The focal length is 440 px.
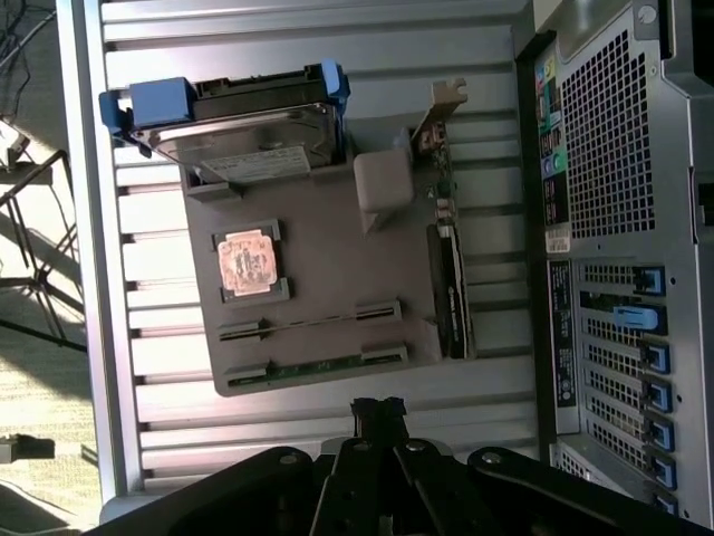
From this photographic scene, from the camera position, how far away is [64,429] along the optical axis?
46.74 inches

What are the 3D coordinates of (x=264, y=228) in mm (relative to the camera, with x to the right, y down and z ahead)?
(-71, -35, 345)

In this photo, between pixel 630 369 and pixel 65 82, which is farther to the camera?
pixel 65 82

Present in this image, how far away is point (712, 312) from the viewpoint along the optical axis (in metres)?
0.20

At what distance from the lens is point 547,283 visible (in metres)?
0.35

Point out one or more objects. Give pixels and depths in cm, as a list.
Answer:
- processor (248, 262): 34.3 cm
- hard drive (251, 139): 23.3 cm

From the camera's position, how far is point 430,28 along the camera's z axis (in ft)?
1.19

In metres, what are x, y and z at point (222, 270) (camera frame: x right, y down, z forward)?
(-0.104, -0.002, 0.343)

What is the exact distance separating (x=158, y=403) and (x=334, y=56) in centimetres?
32.4

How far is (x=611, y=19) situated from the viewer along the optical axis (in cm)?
24.7

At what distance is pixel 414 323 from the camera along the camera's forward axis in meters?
0.36

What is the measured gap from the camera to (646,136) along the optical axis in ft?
0.74

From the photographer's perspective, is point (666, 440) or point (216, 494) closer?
point (216, 494)

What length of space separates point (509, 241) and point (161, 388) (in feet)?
1.04

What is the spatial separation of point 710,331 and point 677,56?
134mm

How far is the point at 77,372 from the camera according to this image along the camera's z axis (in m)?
1.18

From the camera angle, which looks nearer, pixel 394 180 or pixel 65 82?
pixel 394 180

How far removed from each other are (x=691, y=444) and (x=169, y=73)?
0.43 metres
